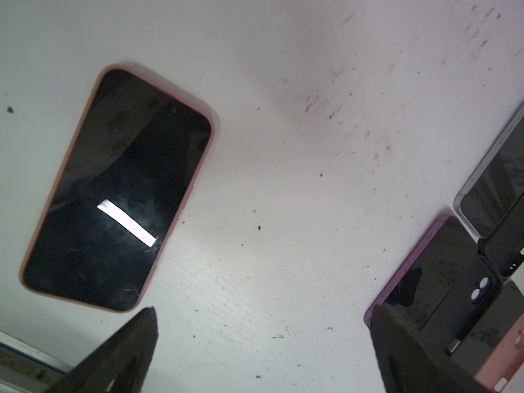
If a perception system reported the purple phone's side relative to the gripper in the camera view without error, which side would it report, left or right?

right

Would shifting the gripper slightly rightward, as seen by the camera, bring it nearer to the purple phone?

yes

